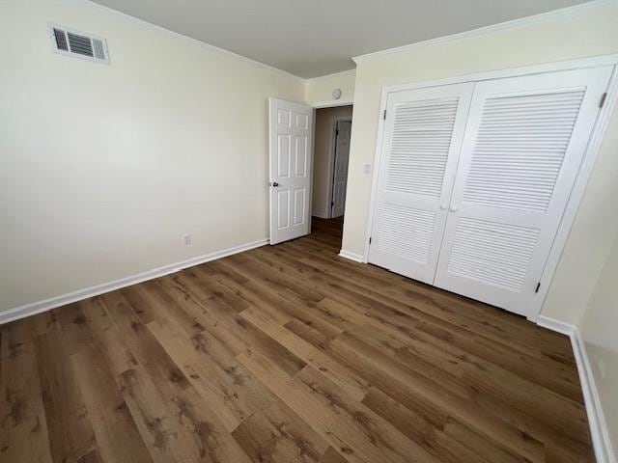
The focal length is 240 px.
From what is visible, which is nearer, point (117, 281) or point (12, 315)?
point (12, 315)

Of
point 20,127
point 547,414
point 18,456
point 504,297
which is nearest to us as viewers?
point 18,456

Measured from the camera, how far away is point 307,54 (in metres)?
2.74

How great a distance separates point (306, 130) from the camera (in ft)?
12.1

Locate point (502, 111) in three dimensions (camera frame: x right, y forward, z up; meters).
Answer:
(1.61, 2.04, 1.00)

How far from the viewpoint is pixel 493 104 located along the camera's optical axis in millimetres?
2074

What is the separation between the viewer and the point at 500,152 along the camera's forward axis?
209cm

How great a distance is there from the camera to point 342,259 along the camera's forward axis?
3.32m

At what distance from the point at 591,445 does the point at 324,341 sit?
1.44 m

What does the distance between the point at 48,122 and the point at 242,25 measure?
69.0 inches

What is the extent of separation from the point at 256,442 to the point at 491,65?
3.13 meters

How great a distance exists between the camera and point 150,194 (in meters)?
2.49

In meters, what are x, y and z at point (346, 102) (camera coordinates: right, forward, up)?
(0.50, 3.31, 1.74)

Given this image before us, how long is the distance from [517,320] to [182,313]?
9.63 ft

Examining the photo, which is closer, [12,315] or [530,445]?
[530,445]

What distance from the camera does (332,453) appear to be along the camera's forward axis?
114 centimetres

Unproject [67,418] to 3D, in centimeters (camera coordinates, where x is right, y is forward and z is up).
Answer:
(-124, 125, -96)

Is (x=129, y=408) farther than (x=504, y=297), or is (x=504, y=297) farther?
(x=504, y=297)

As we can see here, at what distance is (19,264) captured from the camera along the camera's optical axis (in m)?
1.93

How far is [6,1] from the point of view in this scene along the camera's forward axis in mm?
1632

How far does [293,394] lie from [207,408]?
470 millimetres

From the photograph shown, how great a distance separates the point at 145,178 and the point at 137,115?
0.58 meters

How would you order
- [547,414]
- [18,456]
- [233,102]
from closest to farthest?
[18,456] → [547,414] → [233,102]
